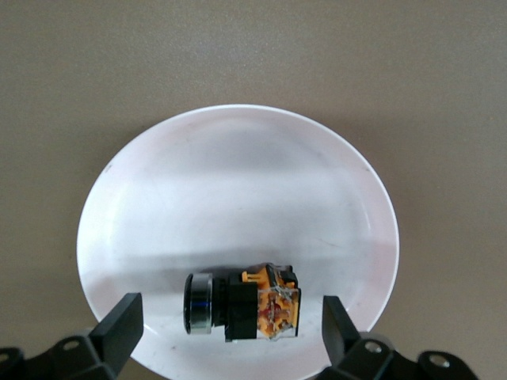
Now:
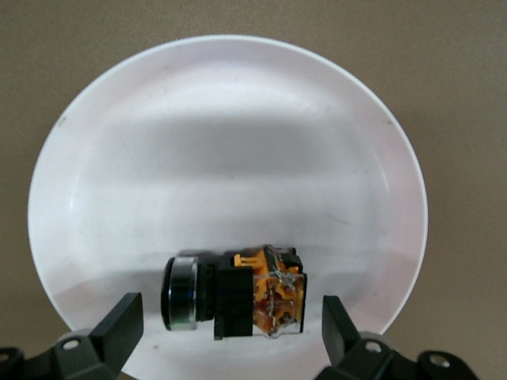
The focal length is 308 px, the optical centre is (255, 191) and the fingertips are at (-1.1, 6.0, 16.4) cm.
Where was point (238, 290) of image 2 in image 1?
[246, 302]
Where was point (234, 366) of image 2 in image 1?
[240, 364]
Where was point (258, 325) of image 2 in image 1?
[261, 330]
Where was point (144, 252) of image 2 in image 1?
[166, 268]
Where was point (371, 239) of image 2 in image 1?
[354, 258]
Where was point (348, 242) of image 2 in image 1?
[336, 260]
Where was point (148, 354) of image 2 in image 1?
[167, 353]
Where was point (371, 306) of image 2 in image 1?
[355, 314]
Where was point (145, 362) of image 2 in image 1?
[165, 361]
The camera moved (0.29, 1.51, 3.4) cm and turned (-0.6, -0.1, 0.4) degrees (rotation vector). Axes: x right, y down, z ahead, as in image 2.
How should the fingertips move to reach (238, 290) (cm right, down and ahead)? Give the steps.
Match in image 1: (246, 302)
Lens distortion: small
Corrected for the turn = (246, 302) rotated by (0.6, 0.1, -0.4) degrees = (247, 298)
Disparity in x = 247 - 238 = 9 px, too small to triangulate
Depth ≈ 13.9 cm
Right of the camera = (x - centre x) × depth / focal length = (238 - 255) × 13.9 / 308 = -0.8 cm
Down from the camera = (y - centre y) × depth / focal length = (290 - 191) × 13.9 / 308 = 4.5 cm
Offset = (right, down, depth) - fingertips = (-0.8, 4.5, 13.9) - (-1.1, 6.0, 16.4) = (0.3, -1.5, -2.5) cm
Would the fingertips close on that exact spot? maybe
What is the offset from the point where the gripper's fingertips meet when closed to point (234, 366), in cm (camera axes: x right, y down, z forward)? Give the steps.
Match in image 1: (240, 364)
Lens distortion: small
Corrected for the turn = (240, 364) rotated by (0.6, 0.1, -0.4) degrees = (242, 360)
Disparity in x = 242 - 234 = 8 px, too small to triangulate
Depth ≈ 18.0 cm
Right of the camera = (x - centre x) × depth / focal length = (234 - 255) × 18.0 / 308 = -1.2 cm
Down from the camera = (y - centre y) × depth / focal length = (366 - 191) × 18.0 / 308 = 10.2 cm
Offset = (right, down, depth) - fingertips = (-1.2, 10.2, 18.0) - (-1.1, 6.0, 16.4) = (-0.1, 4.2, 1.6) cm
Would the fingertips close on that exact spot? no
